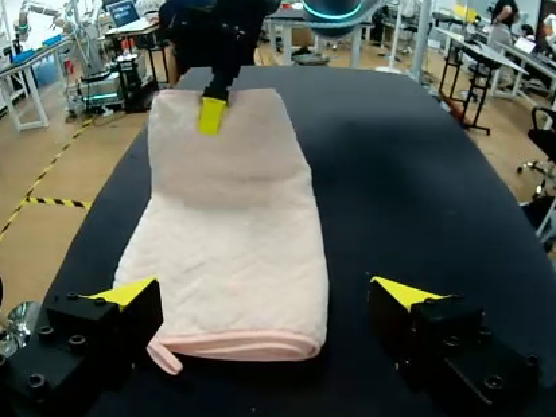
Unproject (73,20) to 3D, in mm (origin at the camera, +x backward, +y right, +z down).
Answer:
(-1652, -1849, -1646)

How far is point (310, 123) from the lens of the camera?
1.673ft

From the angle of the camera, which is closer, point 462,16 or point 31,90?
point 31,90

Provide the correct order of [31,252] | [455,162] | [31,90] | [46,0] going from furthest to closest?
[46,0]
[31,90]
[31,252]
[455,162]

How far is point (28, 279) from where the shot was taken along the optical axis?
3.200 ft

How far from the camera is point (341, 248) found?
0.321 metres

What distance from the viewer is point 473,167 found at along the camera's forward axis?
43.2cm

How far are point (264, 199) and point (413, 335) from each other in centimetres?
28.3

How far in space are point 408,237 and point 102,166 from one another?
182.0cm

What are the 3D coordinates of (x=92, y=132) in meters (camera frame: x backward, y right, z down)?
(-1.860, -1.474, -0.569)

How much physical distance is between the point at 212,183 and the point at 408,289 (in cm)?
29.1

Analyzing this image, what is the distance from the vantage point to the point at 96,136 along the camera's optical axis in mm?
1820

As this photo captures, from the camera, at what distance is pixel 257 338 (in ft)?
0.694

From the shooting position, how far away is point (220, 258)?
29.0cm

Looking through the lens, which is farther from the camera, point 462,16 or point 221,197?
point 462,16

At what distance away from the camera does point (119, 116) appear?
2027mm

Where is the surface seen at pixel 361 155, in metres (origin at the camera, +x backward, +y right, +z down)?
(-0.443, 0.136, -0.083)

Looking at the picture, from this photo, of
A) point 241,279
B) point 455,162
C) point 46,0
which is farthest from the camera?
point 46,0

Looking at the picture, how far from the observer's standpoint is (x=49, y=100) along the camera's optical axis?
7.926ft

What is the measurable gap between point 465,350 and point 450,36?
2531 millimetres

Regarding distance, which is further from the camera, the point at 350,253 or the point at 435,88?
the point at 435,88

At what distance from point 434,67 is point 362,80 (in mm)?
3280

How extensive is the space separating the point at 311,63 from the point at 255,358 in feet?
7.288
